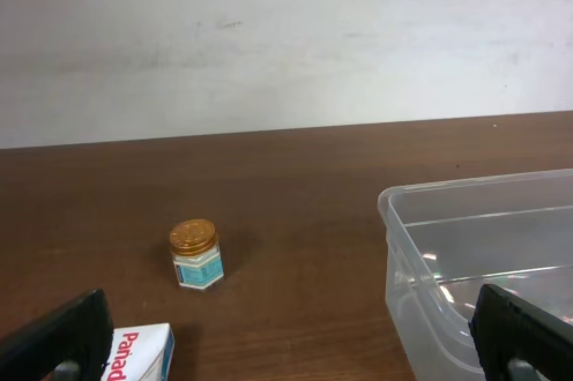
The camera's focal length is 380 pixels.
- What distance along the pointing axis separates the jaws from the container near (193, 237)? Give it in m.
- 0.183 m
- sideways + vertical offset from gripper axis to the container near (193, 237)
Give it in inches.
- left by 3.3 in, then down by 4.3 in
